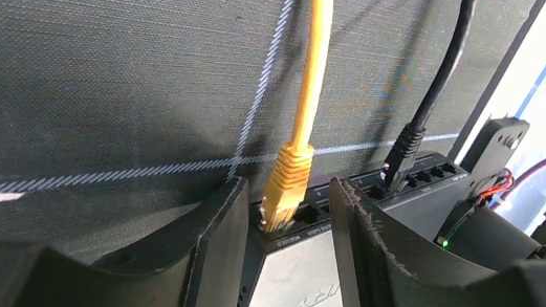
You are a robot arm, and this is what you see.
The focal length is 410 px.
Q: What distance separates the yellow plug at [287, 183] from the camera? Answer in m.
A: ~0.142 metres
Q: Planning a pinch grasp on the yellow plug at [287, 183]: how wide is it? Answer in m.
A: ~0.014 metres
